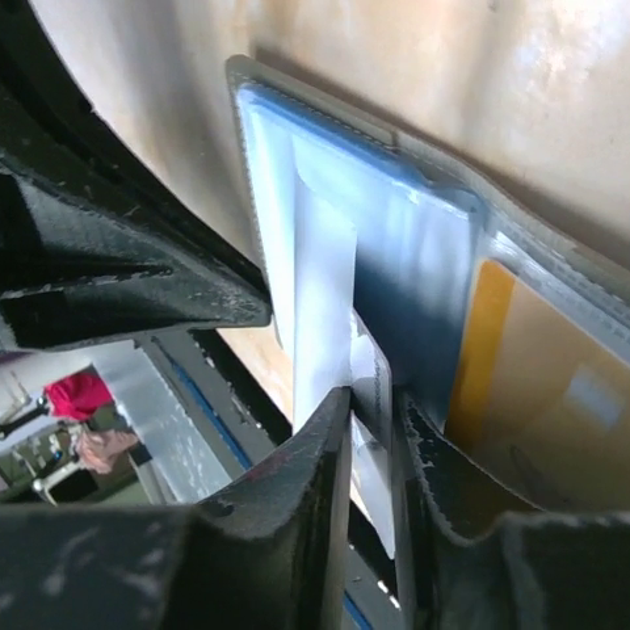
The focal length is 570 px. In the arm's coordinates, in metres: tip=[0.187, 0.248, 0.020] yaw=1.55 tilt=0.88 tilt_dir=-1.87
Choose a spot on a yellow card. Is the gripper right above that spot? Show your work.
Yellow card: pixel (578, 433)
Where the gripper would land: (398, 381)
Offset right in the picture ≈ 0.052 m
Offset up in the picture ≈ 0.028 m (measured parallel to the ground, though from here the point appears below the landing spot)
Picture right, in the arm's axes = (cos(yaw), sin(yaw)) = (cos(1.55), sin(1.55)) = (0.021, 1.000)
Picture up, in the arm's axes = (-sin(yaw), cos(yaw)) = (-1.000, 0.021)
Move = offset right × picture right + offset up × picture up = 0.052 × (0.021, 1.000) + 0.028 × (-1.000, 0.021) = (-0.027, 0.053) m
Target = tip + move = (0.187, 0.248) + (-0.027, 0.053) = (0.160, 0.301) m
Distance to move = √((-0.027)² + 0.053²) = 0.059 m
Lined up (within 0.02 m)? 0.059 ≥ 0.02, so no
